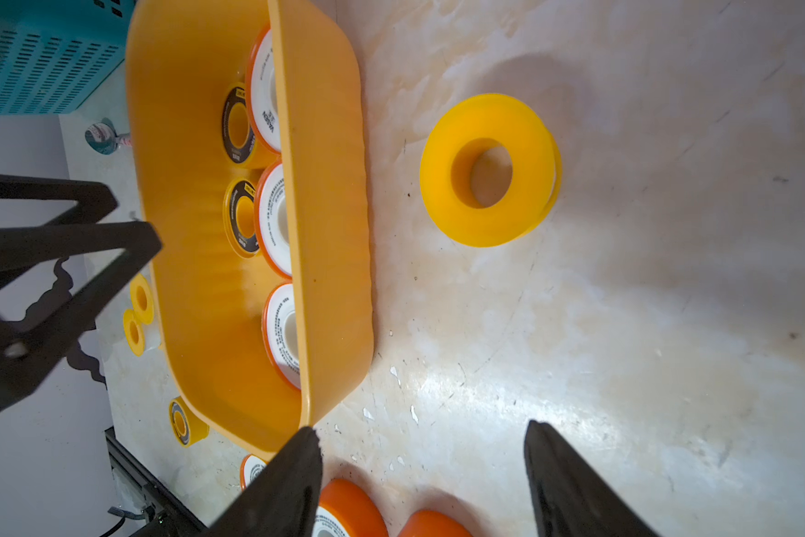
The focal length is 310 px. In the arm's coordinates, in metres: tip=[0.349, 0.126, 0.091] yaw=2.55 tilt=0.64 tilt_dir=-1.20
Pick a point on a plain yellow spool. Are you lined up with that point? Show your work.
Plain yellow spool: at (490, 121)
Spot straight below the gripper: (506, 357)
Gap right in the picture ≈ -0.001 m
Gap up in the picture ≈ 0.102 m
Picture right, in the arm's axes = (cos(yaw), sin(yaw)) = (cos(2.55), sin(2.55)) = (-0.830, 0.558)
Picture up, in the arm's axes = (-sin(yaw), cos(yaw)) = (-0.558, -0.830)
Move = gap right · picture right + gap up · picture up = -0.001 · (-0.830, 0.558) + 0.102 · (-0.558, -0.830) = (-0.056, -0.085) m
Target = tip + move = (0.349, 0.126) + (-0.056, -0.085) = (0.293, 0.041) m
Distance to move = √((-0.056)² + (-0.085)²) = 0.102 m
Lined up (within 0.02 m)? 0.102 ≥ 0.02, so no
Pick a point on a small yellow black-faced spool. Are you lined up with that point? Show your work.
Small yellow black-faced spool: at (190, 428)
Spot straight below the gripper: (506, 357)
Gap right in the picture ≈ -0.348 m
Gap up in the picture ≈ -0.148 m
Picture right, in the arm's axes = (cos(yaw), sin(yaw)) = (cos(2.55), sin(2.55)) = (-0.830, 0.558)
Picture up, in the arm's axes = (-sin(yaw), cos(yaw)) = (-0.558, -0.830)
Move = gap right · picture right + gap up · picture up = -0.348 · (-0.830, 0.558) + (-0.148) · (-0.558, -0.830) = (0.371, -0.071) m
Target = tip + move = (0.349, 0.126) + (0.371, -0.071) = (0.720, 0.055) m
Distance to move = √(0.371² + (-0.071)²) = 0.378 m
Lined up (within 0.02 m)? 0.378 ≥ 0.02, so no
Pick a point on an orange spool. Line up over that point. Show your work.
Orange spool: at (432, 532)
Spot straight below the gripper: (506, 357)
Gap right in the picture ≈ -0.038 m
Gap up in the picture ≈ -0.107 m
Picture right, in the arm's axes = (cos(yaw), sin(yaw)) = (cos(2.55), sin(2.55)) = (-0.830, 0.558)
Picture up, in the arm's axes = (-sin(yaw), cos(yaw)) = (-0.558, -0.830)
Move = gap right · picture right + gap up · picture up = -0.038 · (-0.830, 0.558) + (-0.107) · (-0.558, -0.830) = (0.091, 0.068) m
Target = tip + move = (0.349, 0.126) + (0.091, 0.068) = (0.440, 0.194) m
Distance to move = √(0.091² + 0.068²) = 0.114 m
Lined up before moving (within 0.02 m)? 0.114 ≥ 0.02, so no
